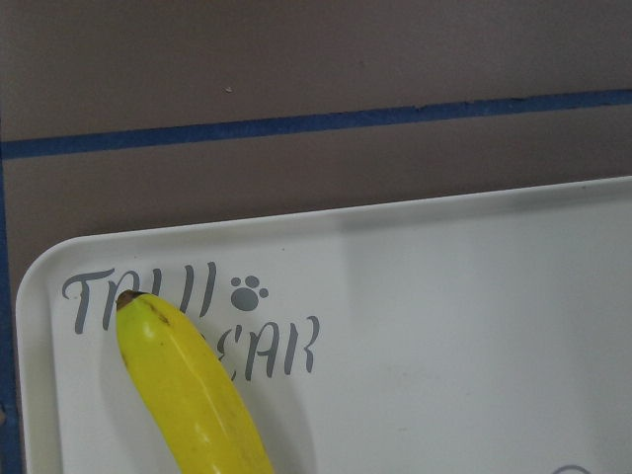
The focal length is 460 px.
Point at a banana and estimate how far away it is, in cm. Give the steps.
Pixel: (181, 379)
Endpoints: (148, 409), (223, 369)
Apparent size = √((223 − 148)² + (409 − 369)²) = 85 px
True size ≈ 3.7 cm
Depth = focal length × true size ÷ apparent size = 460 × 3.7 ÷ 85 = 20.0 cm
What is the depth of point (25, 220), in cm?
24.1
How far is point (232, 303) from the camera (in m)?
0.24
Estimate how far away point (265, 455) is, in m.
0.21
